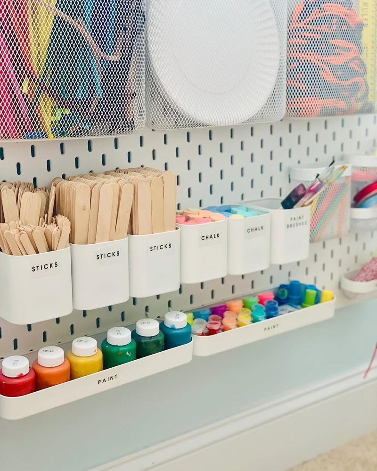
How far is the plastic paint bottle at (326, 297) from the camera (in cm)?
110.6
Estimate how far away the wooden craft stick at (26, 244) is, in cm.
72.2
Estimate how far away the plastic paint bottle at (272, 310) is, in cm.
103.2
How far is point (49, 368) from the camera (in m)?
0.792
